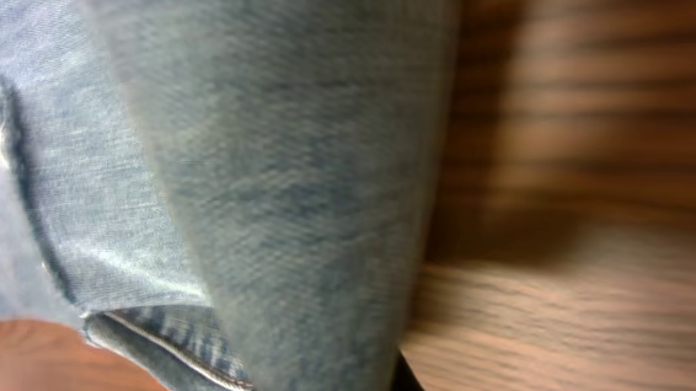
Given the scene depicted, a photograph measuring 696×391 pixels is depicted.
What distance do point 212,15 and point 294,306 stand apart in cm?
6.7

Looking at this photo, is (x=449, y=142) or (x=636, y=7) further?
(x=449, y=142)

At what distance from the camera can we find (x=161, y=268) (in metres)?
0.16

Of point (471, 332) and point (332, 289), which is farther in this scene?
point (471, 332)

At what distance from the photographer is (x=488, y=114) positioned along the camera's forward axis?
83mm

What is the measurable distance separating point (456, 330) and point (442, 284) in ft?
0.05

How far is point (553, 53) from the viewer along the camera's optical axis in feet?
0.24

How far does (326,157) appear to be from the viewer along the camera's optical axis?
0.09 m

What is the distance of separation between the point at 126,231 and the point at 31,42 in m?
0.08

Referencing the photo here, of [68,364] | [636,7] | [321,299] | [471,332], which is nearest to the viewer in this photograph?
[636,7]

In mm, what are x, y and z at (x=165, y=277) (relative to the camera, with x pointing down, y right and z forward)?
(33, -74, 160)

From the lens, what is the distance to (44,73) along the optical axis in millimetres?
153

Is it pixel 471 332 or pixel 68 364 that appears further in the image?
pixel 68 364

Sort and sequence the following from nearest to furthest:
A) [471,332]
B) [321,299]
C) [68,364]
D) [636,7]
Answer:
[636,7], [321,299], [471,332], [68,364]

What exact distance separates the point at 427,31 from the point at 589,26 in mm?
28

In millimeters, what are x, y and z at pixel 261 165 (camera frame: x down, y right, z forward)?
(-7, -20, 90)

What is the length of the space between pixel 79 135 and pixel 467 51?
6.02 inches

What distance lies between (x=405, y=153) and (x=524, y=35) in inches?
1.28

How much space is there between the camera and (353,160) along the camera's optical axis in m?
0.09

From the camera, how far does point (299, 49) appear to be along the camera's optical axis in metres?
0.08

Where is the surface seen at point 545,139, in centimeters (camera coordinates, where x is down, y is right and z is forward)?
(-1.1, 3.9, 8.0)

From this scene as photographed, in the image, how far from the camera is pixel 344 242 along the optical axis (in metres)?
0.09

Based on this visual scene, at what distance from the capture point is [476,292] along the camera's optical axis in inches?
4.01
